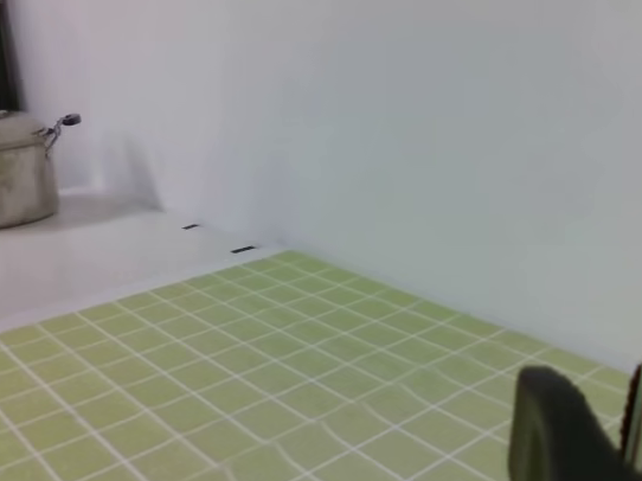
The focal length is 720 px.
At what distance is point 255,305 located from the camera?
713 millimetres

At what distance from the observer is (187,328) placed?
66.3 cm

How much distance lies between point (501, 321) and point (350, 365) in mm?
160

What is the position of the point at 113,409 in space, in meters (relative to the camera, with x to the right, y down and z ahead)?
(-0.152, 0.124, 0.526)

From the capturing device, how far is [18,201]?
1.080 m

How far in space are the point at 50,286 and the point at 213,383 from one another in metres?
0.327

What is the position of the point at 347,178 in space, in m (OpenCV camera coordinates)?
(0.029, -0.067, 0.779)

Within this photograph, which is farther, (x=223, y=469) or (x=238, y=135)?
(x=238, y=135)

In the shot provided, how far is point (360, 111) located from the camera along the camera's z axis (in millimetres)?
741

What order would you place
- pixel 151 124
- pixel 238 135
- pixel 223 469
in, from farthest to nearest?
pixel 151 124
pixel 238 135
pixel 223 469

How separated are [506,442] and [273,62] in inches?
20.86

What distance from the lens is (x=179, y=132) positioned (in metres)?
1.047

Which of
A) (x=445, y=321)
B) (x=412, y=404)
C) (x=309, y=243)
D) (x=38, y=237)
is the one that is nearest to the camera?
(x=412, y=404)

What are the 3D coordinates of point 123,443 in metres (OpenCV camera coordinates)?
(-0.133, 0.137, 0.483)

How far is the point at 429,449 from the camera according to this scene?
1.518 ft

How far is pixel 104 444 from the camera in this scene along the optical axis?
0.482 m

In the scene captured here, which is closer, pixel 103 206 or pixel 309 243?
pixel 309 243

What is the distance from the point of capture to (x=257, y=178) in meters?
0.916

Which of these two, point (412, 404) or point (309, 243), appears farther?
point (309, 243)

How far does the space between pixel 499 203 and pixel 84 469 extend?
0.393m

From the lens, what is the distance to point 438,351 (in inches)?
23.66

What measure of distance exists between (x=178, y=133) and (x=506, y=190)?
1.888ft

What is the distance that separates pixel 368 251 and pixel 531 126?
0.248m
